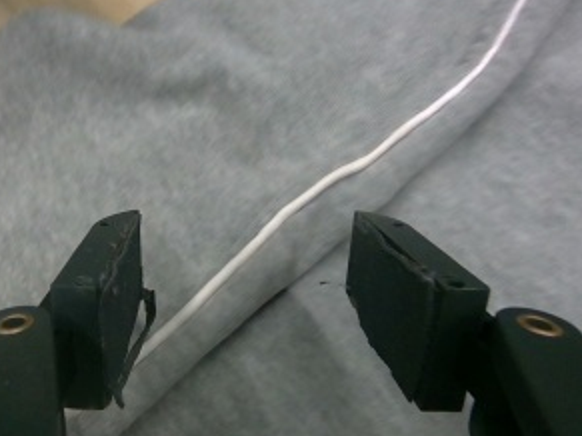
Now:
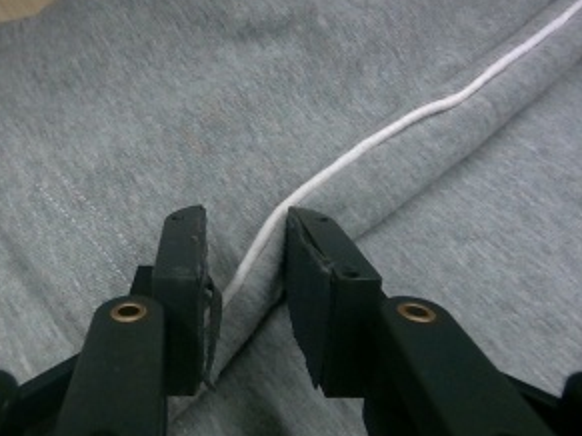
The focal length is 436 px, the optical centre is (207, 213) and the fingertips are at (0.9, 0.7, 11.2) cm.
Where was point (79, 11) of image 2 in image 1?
[1, 62]
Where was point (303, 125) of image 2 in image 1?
[216, 180]
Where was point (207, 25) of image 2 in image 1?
[125, 83]
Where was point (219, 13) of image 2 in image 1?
[136, 72]
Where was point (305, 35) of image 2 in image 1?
[217, 96]
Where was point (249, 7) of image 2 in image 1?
[165, 67]
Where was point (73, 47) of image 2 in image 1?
out of view
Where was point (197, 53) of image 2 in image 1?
[117, 109]
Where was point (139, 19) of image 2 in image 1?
[60, 74]
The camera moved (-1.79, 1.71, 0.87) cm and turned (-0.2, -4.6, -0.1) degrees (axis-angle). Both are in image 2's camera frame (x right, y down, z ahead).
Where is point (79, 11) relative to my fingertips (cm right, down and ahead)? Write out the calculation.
In image 1: (1, 62)
Lens distortion: small
With the camera's turn undone = (1, 62) rotated by (0.2, 4.6, 0.1) degrees = (42, 65)
Shift in y = 65 − 11 = 54 px
Pixels from centre = 65 − 213 = -148 px
Depth = (focal length × move down − pixels from centre × move ahead) ÷ shift = (436 × 1.71 − (-148) × 0.87) ÷ 54 = (745.56 − (-128.76)) ÷ 54 = 874.32 ÷ 54 = 16.2 cm
Right of the camera = (x − centre x) × depth ÷ focal length = (79 − 207) × 16.2 ÷ 436 = -4.8 cm
Down from the camera = (y − centre y) × depth ÷ focal length = (11 − 213) × 16.2 ÷ 436 = -7.5 cm
From the fingertips = (right, down, depth) − fingertips = (-4.8, -7.5, 16.2) − (0.9, 0.7, 11.2) = (-5.7, -8.2, 5.0) cm
Between the fingers? no
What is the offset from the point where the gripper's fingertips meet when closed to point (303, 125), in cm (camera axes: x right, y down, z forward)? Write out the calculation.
In image 1: (216, 180)
Lens distortion: small
With the camera's turn undone = (216, 180) rotated by (0.2, 4.6, 0.1) degrees = (251, 178)
Shift in y = 178 − 125 = 53 px
Pixels from centre = 178 − 213 = -35 px
Depth = (focal length × move down − pixels from centre × move ahead) ÷ shift = (436 × 1.71 − (-35) × 0.87) ÷ 53 = (745.56 − (-30.45)) ÷ 53 = 776.01 ÷ 53 = 14.6 cm
Right of the camera = (x − centre x) × depth ÷ focal length = (303 − 207) × 14.6 ÷ 436 = 3.2 cm
Down from the camera = (y − centre y) × depth ÷ focal length = (125 − 213) × 14.6 ÷ 436 = -2.9 cm
From the fingertips = (right, down, depth) − fingertips = (3.2, -2.9, 14.6) − (0.9, 0.7, 11.2) = (2.3, -3.6, 3.4) cm
Between the fingers? no
